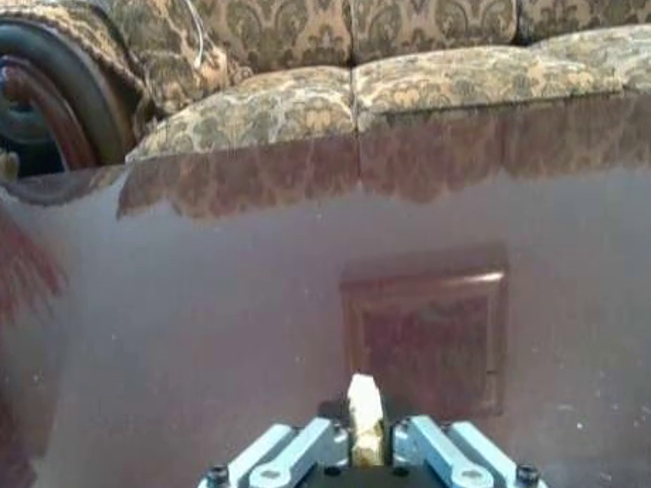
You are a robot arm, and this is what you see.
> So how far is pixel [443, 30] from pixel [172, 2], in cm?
78.2 centimeters
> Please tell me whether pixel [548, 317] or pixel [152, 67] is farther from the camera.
pixel [152, 67]
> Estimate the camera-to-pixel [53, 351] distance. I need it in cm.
28.8 centimeters
